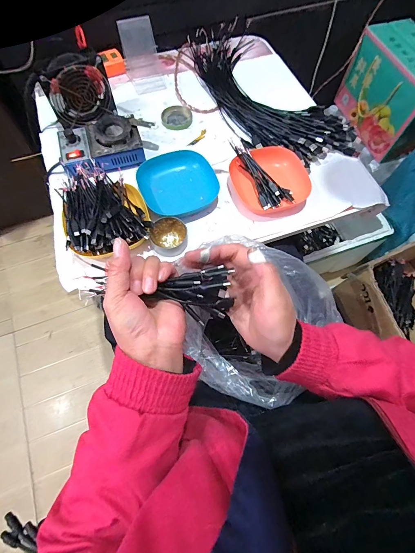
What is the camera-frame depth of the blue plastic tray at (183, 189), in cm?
52.5
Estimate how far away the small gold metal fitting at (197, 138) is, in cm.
59.3
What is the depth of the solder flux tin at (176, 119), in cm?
61.4
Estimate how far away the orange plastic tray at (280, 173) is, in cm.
53.5
